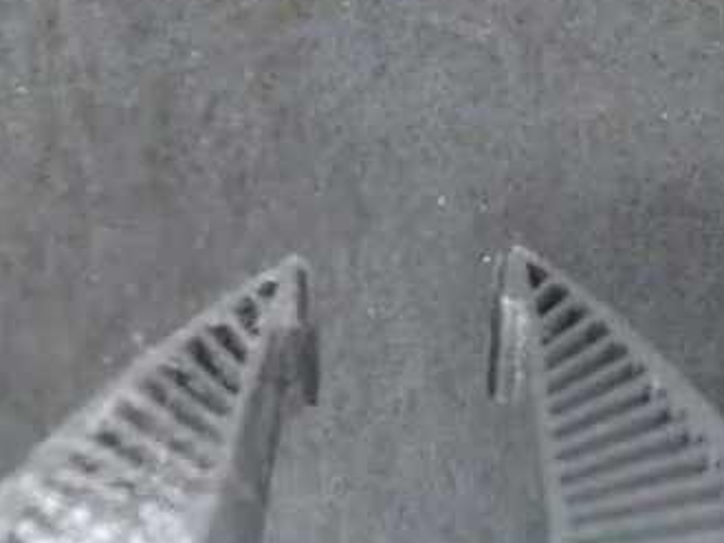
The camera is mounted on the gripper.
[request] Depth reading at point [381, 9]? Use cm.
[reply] Around 16.8 centimeters.
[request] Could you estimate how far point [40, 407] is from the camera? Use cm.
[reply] Around 17.0 centimeters.
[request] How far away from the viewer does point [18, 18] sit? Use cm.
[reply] Around 17.9 centimeters.
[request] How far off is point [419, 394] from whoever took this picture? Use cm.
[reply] Around 15.9 centimeters.
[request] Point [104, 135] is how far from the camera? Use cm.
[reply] Around 17.4 centimeters.
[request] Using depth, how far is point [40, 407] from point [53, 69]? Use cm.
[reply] Around 5.8 centimeters.
